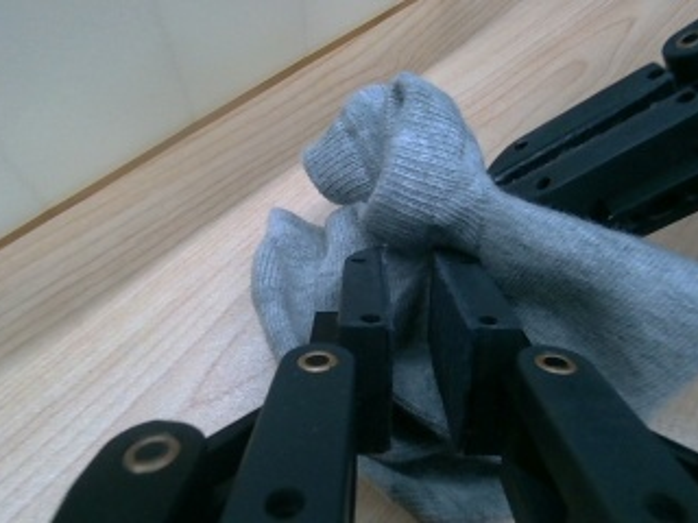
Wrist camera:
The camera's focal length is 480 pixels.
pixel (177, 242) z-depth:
148 mm.
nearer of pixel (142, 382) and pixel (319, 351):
Pixel (319, 351).
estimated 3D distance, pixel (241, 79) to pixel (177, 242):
71 mm.
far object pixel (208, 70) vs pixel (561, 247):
Pixel (208, 70).
